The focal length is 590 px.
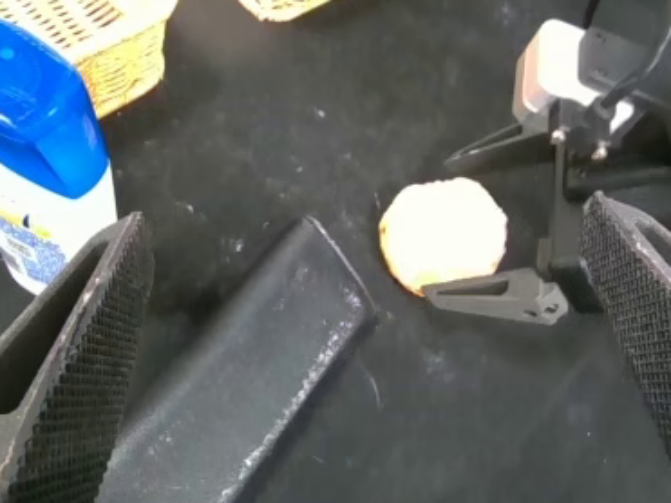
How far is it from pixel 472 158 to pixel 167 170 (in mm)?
190

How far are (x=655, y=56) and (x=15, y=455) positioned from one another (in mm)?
255

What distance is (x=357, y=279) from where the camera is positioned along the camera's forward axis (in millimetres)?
329

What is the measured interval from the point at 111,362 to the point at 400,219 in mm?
274

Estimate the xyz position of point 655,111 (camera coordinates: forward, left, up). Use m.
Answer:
(0.244, -0.132, 0.058)

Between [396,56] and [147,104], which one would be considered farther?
[396,56]

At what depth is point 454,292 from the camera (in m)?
0.32

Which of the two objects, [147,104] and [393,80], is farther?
[393,80]

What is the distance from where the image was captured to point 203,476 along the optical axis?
263mm

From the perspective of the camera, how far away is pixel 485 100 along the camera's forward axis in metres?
0.46

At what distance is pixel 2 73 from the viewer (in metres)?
0.16

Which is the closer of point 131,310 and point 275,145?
point 131,310

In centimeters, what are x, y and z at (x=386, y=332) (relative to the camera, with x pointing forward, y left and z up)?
(35.6, -3.0, -4.9)

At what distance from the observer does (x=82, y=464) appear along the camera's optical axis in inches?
3.31

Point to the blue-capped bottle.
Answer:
[22, 147]

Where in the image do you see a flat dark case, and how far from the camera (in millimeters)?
(250, 391), 283 millimeters

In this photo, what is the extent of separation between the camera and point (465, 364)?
367 millimetres

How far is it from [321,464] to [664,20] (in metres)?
0.26

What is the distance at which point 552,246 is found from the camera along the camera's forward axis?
0.28 m
